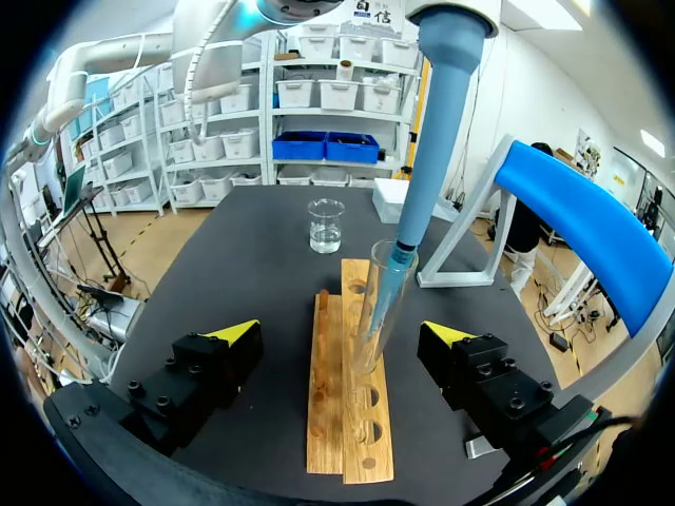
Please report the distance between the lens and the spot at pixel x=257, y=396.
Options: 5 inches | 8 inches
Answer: 8 inches
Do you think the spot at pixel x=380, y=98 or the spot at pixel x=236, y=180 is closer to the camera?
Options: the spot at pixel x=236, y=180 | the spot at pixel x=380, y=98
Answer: the spot at pixel x=380, y=98
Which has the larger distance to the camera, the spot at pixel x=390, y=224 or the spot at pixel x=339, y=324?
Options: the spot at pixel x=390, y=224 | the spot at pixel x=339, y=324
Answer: the spot at pixel x=390, y=224
